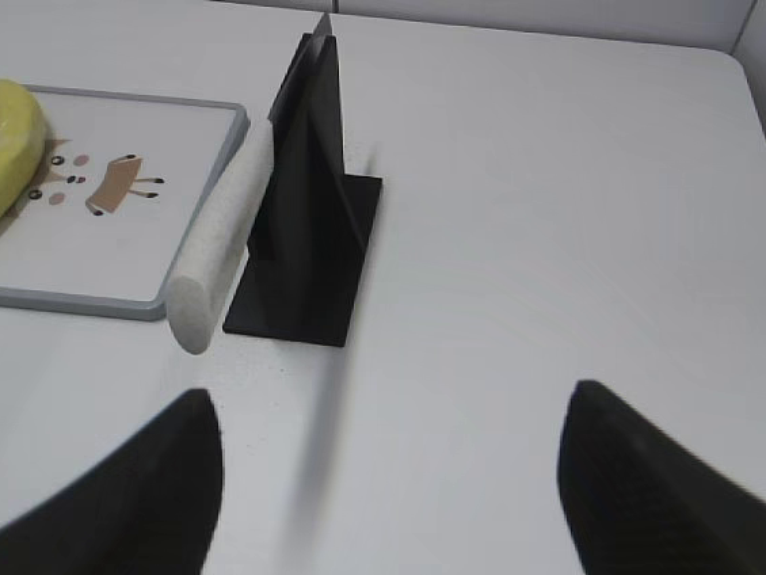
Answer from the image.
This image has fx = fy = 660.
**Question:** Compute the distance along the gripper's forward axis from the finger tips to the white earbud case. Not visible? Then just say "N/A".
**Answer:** N/A

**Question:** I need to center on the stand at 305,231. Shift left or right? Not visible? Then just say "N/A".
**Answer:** Left.

